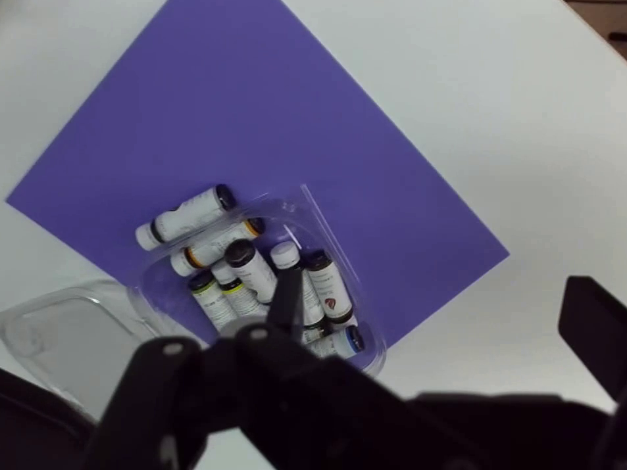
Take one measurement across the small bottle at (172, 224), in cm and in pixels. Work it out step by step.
Physical size ≈ 8.3 cm
Edge pixels: (138, 242), (232, 195)
Apparent size = √((232 - 138)² + (242 - 195)²) = 105 px
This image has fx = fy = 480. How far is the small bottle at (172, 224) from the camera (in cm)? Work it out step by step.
Depth = focal length × physical size / apparent size = 480 × 8.3 / 105 = 37.9 cm
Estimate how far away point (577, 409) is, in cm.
9.4
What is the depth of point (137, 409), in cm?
8.9
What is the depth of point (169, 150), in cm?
36.6
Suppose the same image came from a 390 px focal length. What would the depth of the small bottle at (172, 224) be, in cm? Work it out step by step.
Depth = focal length × physical size / apparent size = 390 × 8.3 / 105 = 30.8 cm
